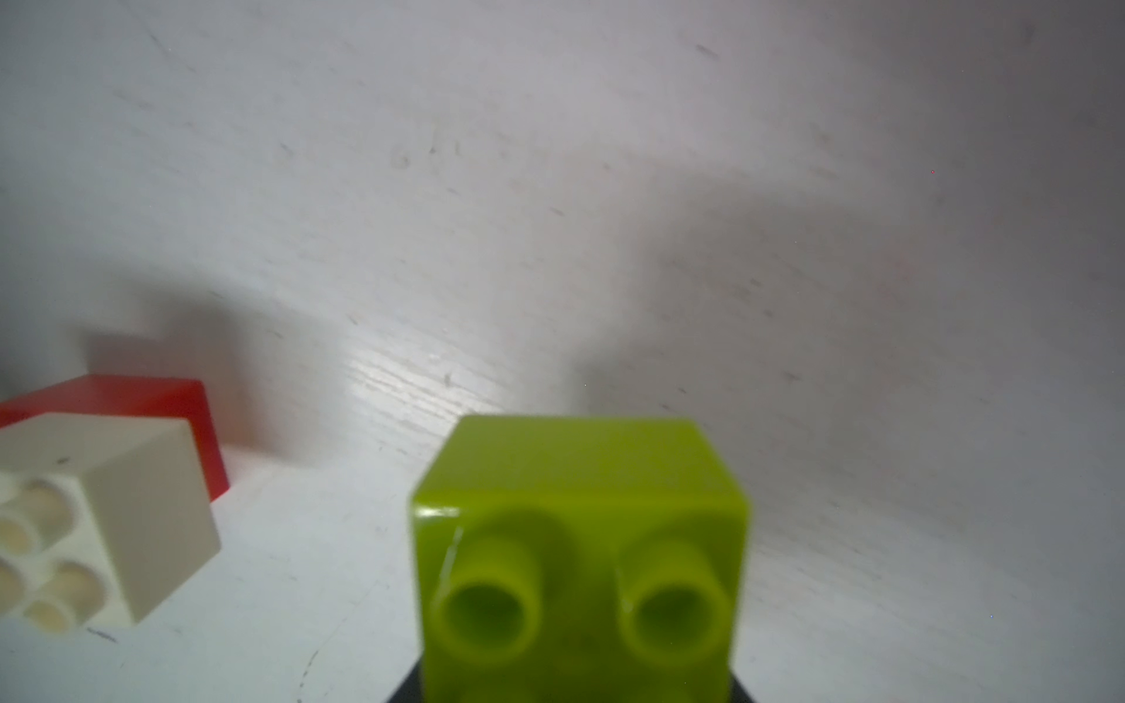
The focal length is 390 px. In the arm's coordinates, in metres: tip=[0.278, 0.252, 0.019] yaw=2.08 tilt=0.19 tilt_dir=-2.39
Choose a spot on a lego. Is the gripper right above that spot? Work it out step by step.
Lego: at (107, 523)
Going straight down, the gripper lands at: (564, 533)
Gap right in the picture ≈ -0.081 m
Gap up in the picture ≈ 0.027 m
Picture right, in the arm's axes = (cos(yaw), sin(yaw)) = (cos(2.08), sin(2.08)) = (-0.487, 0.873)
Picture up, in the arm's axes = (-sin(yaw), cos(yaw)) = (-0.873, -0.487)
Move = gap right × picture right + gap up × picture up = -0.081 × (-0.487, 0.873) + 0.027 × (-0.873, -0.487) = (0.016, -0.084) m
Target = tip + move = (0.278, 0.252) + (0.016, -0.084) = (0.294, 0.168) m
Distance to move = √(0.016² + (-0.084)²) = 0.086 m
Lined up (within 0.02 m)? 0.086 ≥ 0.02, so no
